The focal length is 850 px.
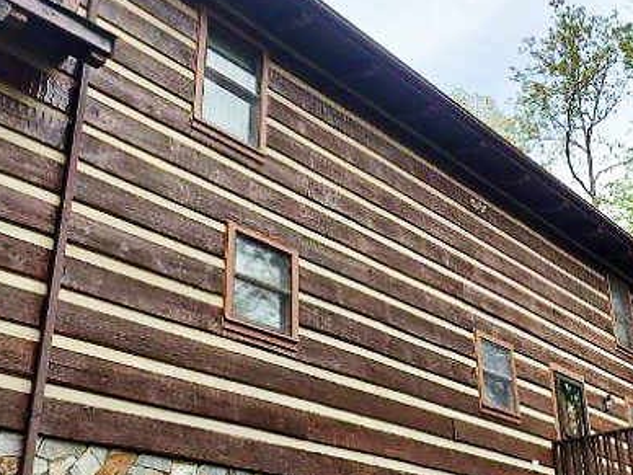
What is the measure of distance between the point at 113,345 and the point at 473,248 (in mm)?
6097

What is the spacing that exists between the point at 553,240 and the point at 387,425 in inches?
232

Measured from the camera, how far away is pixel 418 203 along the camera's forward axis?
10.6 meters

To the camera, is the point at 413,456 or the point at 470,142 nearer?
the point at 413,456

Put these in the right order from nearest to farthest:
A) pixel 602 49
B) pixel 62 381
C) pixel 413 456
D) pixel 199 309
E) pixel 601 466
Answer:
pixel 62 381 → pixel 199 309 → pixel 413 456 → pixel 601 466 → pixel 602 49

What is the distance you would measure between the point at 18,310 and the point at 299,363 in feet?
9.29

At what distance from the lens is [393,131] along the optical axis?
10.7m

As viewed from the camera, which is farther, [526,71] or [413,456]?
[526,71]

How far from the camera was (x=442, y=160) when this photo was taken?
11.4m

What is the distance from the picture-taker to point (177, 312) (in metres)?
7.07

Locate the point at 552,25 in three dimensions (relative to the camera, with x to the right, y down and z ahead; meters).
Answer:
(6.90, -6.21, 24.49)

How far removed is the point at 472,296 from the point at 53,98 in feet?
20.1

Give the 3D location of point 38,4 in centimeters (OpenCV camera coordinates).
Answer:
(-197, -166, 619)

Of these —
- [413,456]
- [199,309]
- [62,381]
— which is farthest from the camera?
[413,456]

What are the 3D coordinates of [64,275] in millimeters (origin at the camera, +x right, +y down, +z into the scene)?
(-1837, 273, 6389)

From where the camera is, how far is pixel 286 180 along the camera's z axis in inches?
344

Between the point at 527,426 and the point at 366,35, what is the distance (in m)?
5.53

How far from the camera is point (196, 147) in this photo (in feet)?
25.8

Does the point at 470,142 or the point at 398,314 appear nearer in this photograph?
the point at 398,314

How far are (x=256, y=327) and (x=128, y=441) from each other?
170 centimetres

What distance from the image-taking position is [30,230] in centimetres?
628

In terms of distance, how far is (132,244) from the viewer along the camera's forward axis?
6.96m

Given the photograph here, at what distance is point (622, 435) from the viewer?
1100 centimetres
